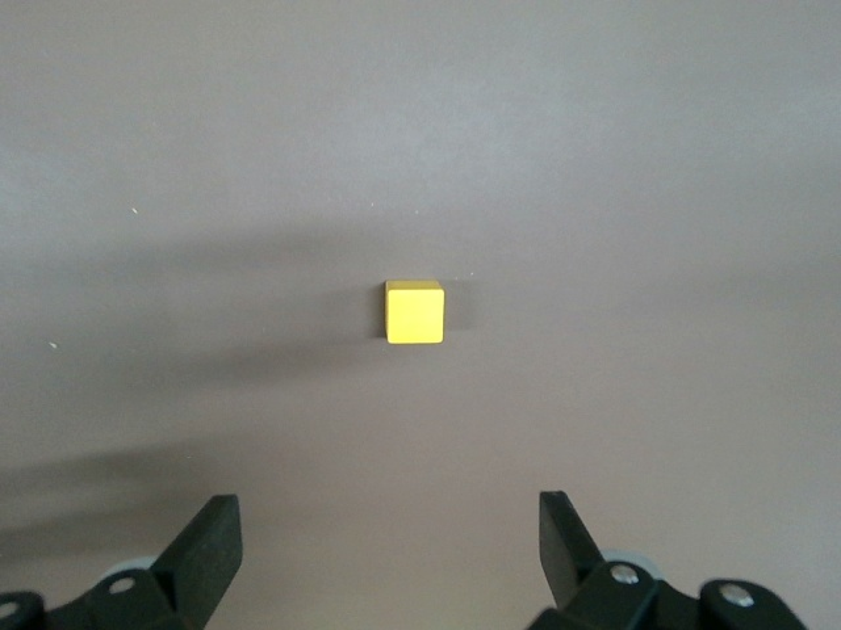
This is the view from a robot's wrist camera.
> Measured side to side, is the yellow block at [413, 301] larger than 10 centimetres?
no
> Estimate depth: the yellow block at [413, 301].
roughly 45.7 centimetres
